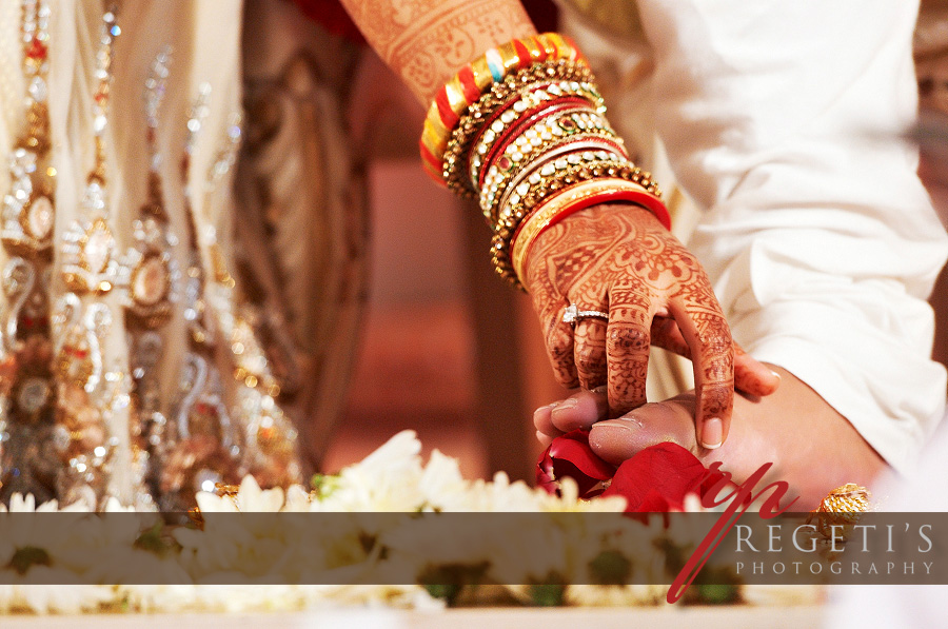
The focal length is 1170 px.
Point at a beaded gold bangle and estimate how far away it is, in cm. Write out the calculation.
Position in the image: (560, 185)
Endpoints: (491, 240), (645, 171)
Span in pixels = sqrt((645 - 491)^2 + (240 - 171)^2) = 169 px
True span ≈ 7.1 cm
Distance from the camera = focal length * true span / span in pixels = 1170 * 7.1 / 169 = 49.2 cm
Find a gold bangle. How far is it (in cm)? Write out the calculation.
Position in the image: (558, 210)
Endpoints: (511, 251), (624, 179)
Span in pixels = sqrt((624 - 511)^2 + (251 - 179)^2) = 134 px
True span ≈ 5.6 cm
Distance from the camera = focal length * true span / span in pixels = 1170 * 5.6 / 134 = 48.9 cm
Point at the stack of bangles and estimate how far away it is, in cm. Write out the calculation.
Position in the image: (530, 144)
Endpoints: (462, 69), (667, 227)
Span in pixels = sqrt((667 - 462)^2 + (227 - 69)^2) = 259 px
True span ≈ 11.2 cm
Distance from the camera = focal length * true span / span in pixels = 1170 * 11.2 / 259 = 50.6 cm
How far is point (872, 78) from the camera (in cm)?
55.3
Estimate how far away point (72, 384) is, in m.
0.577
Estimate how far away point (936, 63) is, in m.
0.618
